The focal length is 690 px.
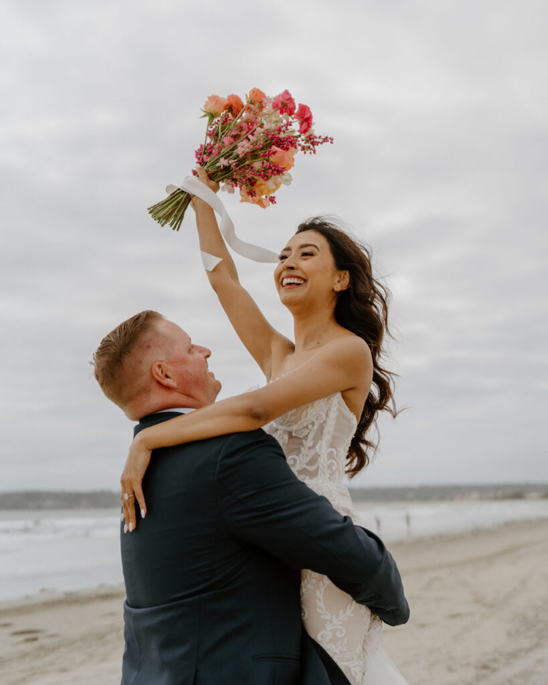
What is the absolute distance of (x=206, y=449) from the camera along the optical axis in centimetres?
234

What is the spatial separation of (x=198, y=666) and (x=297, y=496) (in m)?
0.63

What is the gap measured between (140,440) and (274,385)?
546 millimetres

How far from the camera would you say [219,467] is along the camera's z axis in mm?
2275

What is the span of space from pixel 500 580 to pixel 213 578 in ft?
49.3

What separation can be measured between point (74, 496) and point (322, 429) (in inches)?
1806

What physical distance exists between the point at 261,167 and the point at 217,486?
6.25 ft

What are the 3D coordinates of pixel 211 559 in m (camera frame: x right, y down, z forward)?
(-0.21, 0.72, 2.28)

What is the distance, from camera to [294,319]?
11.5 ft

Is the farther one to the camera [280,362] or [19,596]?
[19,596]

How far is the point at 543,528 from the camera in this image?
29.6 meters

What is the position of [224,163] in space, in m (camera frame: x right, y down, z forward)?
(-0.26, -0.93, 3.59)

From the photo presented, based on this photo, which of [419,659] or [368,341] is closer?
[368,341]

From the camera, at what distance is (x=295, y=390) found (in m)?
2.71

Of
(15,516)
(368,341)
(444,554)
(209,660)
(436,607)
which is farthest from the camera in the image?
(15,516)

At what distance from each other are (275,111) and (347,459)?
1.85 metres

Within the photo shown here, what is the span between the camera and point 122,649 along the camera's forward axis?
391 inches

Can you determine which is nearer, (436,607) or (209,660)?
(209,660)

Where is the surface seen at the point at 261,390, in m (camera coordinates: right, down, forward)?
(-0.05, 0.18, 2.56)

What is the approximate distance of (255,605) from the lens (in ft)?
7.55

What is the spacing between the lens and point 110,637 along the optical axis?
10.8m

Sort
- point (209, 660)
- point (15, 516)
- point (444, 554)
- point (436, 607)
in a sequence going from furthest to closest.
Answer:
point (15, 516) → point (444, 554) → point (436, 607) → point (209, 660)

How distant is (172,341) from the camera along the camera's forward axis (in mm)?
2684
